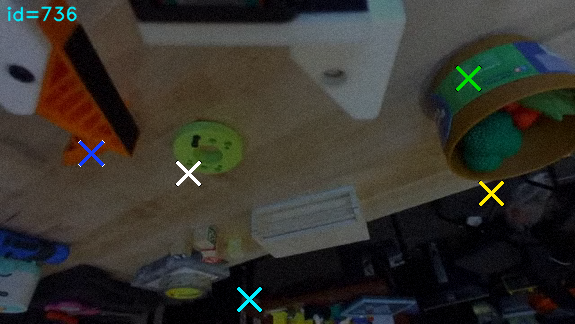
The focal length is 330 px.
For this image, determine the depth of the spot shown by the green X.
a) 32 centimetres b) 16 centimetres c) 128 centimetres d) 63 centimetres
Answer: a
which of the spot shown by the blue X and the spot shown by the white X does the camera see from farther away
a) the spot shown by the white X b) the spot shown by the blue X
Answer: a
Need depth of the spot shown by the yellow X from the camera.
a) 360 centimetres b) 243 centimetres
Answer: b
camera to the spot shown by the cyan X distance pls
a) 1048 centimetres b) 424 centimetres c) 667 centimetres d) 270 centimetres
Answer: d
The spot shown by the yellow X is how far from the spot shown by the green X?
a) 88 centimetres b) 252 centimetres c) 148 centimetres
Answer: b
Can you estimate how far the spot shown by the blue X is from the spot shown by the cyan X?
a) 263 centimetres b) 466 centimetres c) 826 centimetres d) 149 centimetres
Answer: a
